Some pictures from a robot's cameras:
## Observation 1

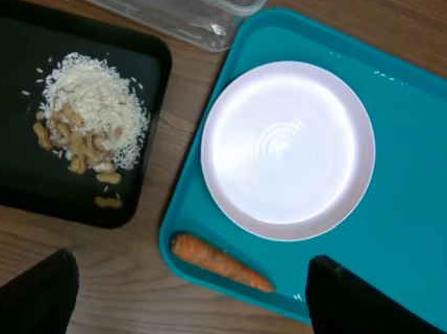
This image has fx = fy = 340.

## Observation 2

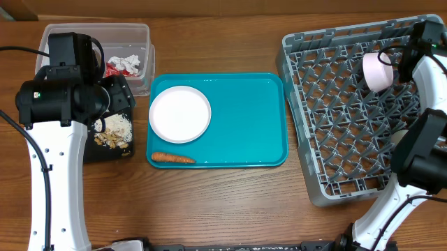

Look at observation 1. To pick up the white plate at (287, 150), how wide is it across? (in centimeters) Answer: 18.5 cm
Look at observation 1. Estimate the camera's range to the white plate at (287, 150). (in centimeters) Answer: 36.9 cm
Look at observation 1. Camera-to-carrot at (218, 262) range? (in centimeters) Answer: 34.3 cm
